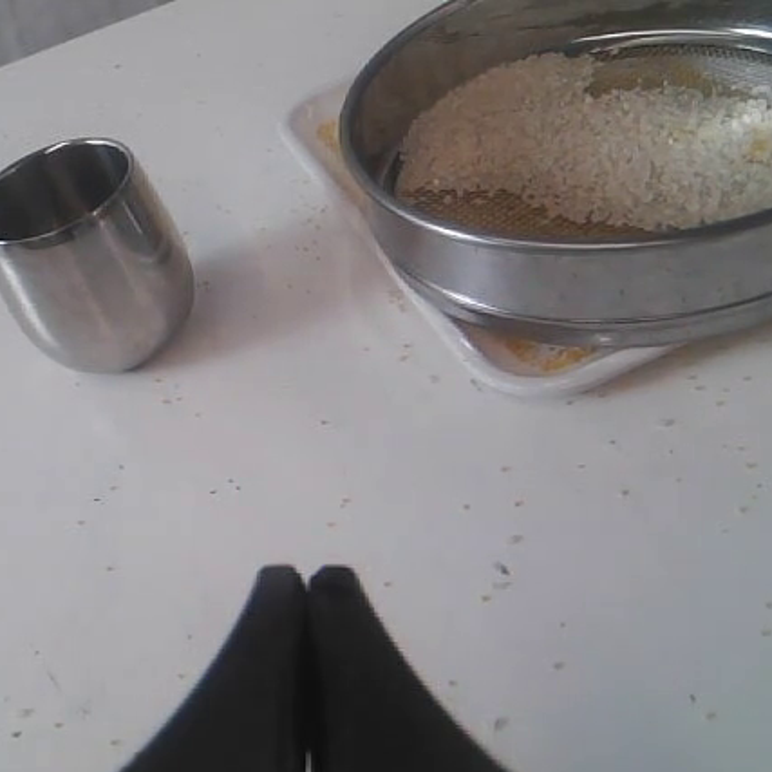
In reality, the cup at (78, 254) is 7.1 centimeters wide.
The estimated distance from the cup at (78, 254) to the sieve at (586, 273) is 17.4 centimeters.
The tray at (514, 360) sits 31.9 centimeters from the camera.
